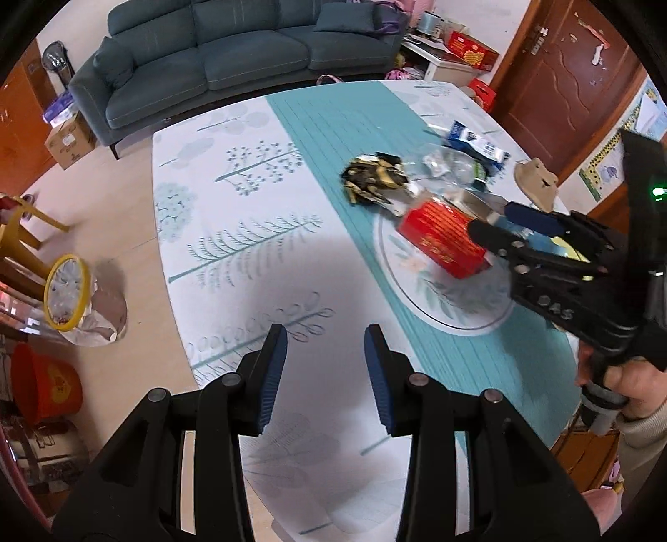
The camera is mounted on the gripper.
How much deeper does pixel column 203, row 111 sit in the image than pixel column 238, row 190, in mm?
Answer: 1024mm
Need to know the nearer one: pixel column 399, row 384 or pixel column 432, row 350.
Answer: pixel column 399, row 384
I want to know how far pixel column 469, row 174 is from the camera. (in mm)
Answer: 319mm
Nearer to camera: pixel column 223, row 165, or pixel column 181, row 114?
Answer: pixel column 223, row 165
